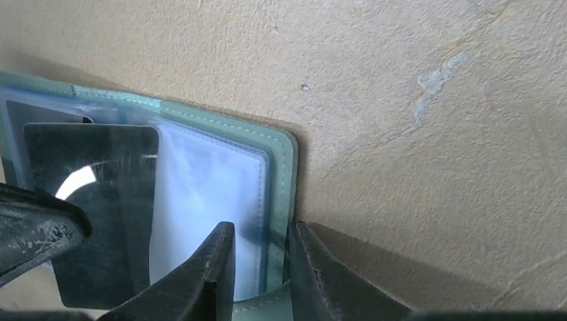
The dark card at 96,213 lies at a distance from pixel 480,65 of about 6.1 inches.
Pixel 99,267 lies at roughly 7.7 inches from the camera.
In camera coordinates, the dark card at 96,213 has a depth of 7.4 inches.
